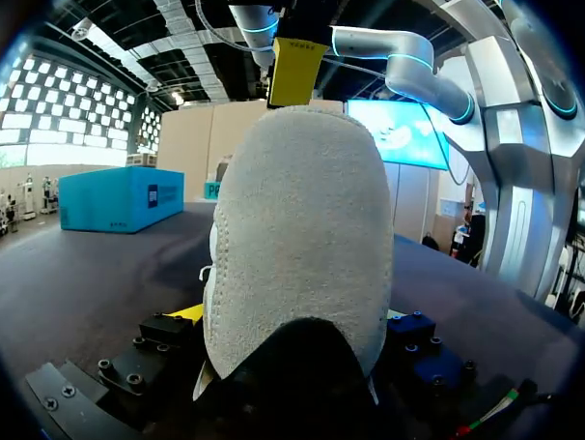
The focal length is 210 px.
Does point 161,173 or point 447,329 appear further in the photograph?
point 161,173

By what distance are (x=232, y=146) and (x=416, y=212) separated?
249.2 centimetres

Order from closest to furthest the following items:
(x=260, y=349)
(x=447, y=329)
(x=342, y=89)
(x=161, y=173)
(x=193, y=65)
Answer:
(x=260, y=349) < (x=447, y=329) < (x=161, y=173) < (x=193, y=65) < (x=342, y=89)

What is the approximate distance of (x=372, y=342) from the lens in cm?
5.4

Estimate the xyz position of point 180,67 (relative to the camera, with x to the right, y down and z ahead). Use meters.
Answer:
(-3.120, -4.340, 3.881)

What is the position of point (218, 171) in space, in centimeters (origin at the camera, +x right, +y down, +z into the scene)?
(-68.0, -45.0, 176.8)

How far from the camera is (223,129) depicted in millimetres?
2241

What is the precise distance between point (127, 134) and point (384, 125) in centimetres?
691.7

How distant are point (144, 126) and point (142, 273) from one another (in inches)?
290.14

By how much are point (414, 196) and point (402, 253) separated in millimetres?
2450

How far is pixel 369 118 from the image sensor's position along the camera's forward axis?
177.4 centimetres

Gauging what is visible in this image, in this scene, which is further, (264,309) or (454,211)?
(454,211)

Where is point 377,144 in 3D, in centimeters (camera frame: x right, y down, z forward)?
(83.1, -73.6, 177.2)

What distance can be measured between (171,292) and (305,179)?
0.599 ft

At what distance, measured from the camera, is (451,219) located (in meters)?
2.189

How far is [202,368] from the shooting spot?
0.059 m

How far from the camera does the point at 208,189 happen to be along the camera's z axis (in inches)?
66.98

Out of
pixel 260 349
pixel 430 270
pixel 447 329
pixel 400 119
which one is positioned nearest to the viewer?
pixel 260 349

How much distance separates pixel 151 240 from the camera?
0.309 m

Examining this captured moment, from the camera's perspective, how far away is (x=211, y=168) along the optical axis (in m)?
2.331

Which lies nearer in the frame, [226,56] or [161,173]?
[161,173]

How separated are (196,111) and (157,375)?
2.852 m

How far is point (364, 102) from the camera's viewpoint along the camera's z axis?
1.767 meters
